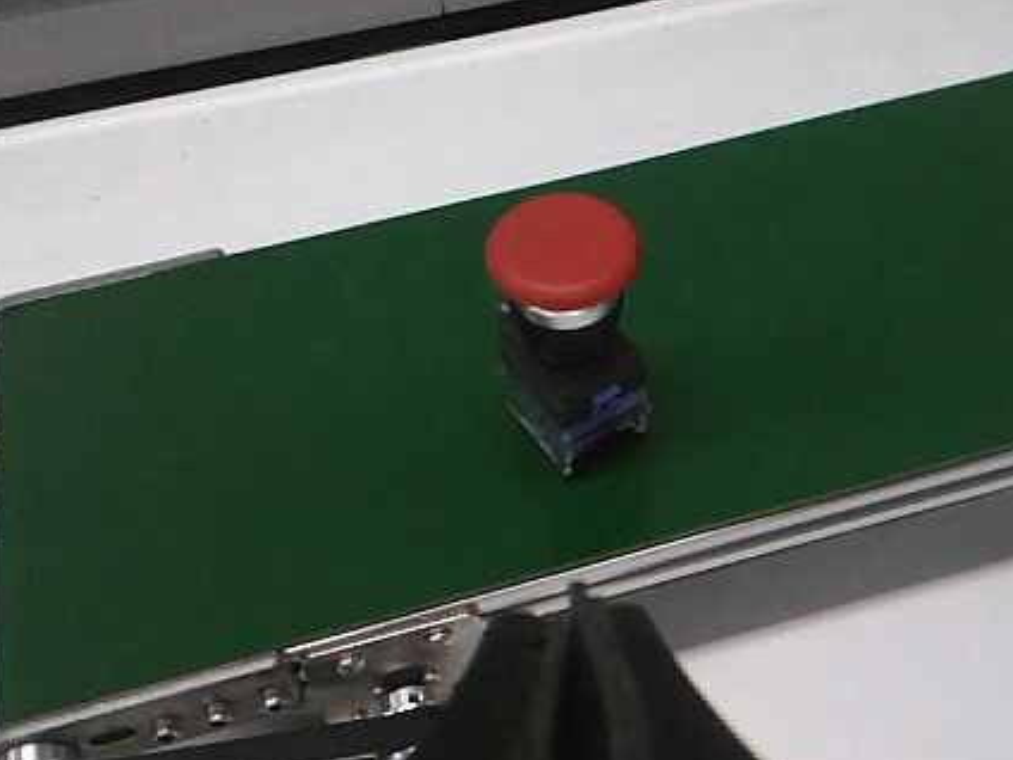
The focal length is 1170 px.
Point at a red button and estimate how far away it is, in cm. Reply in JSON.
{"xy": [562, 254], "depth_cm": 27.5}
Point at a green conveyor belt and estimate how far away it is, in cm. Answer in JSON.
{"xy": [259, 448], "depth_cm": 35.1}
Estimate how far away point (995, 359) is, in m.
0.35
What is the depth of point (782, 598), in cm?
37.9
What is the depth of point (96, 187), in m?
0.52
